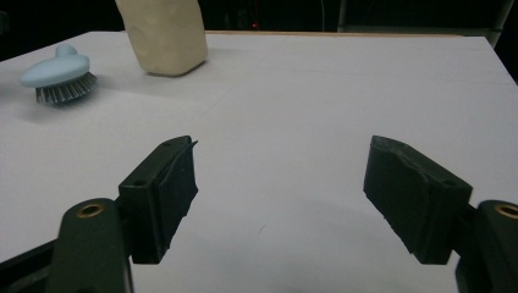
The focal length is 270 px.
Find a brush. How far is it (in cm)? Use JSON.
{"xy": [60, 76], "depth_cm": 28.4}
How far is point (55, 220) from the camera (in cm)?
17.5
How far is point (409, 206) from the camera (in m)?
0.078
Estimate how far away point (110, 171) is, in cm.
21.0
